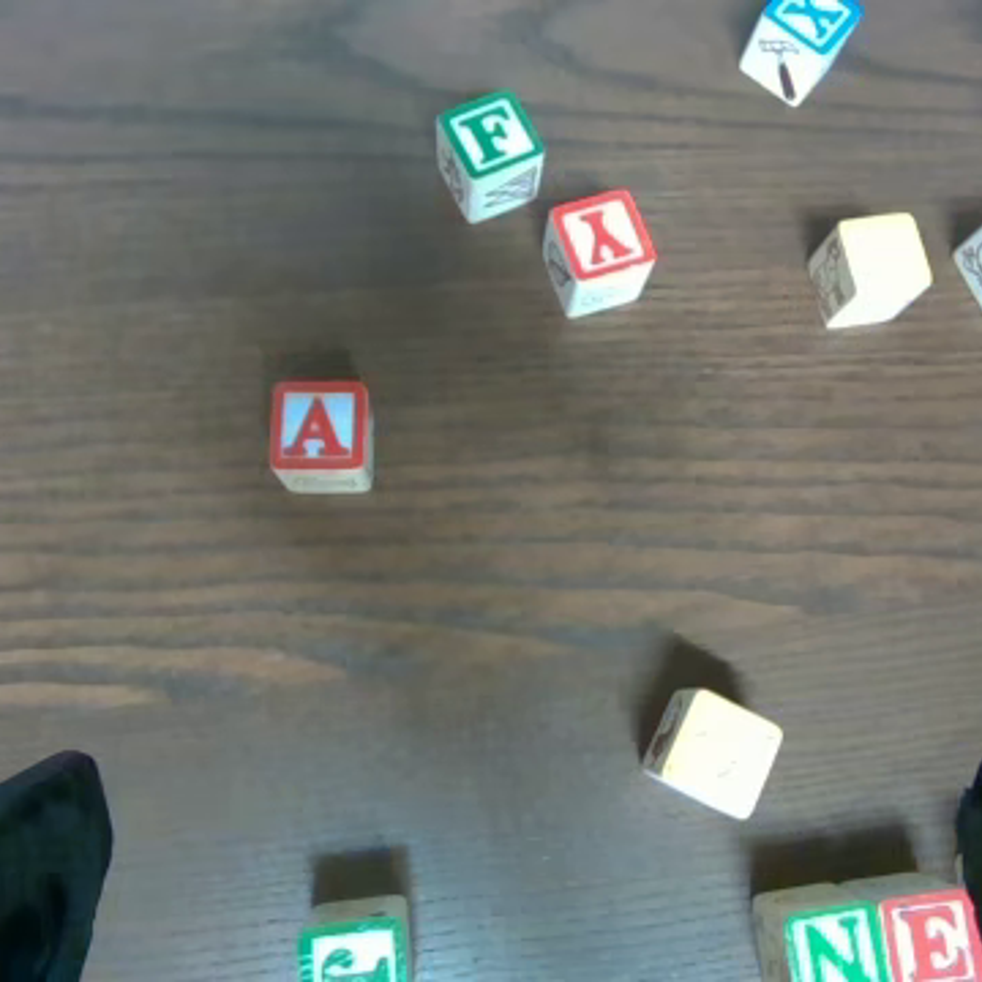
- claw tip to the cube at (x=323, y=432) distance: 208 millimetres
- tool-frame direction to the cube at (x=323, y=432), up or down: down
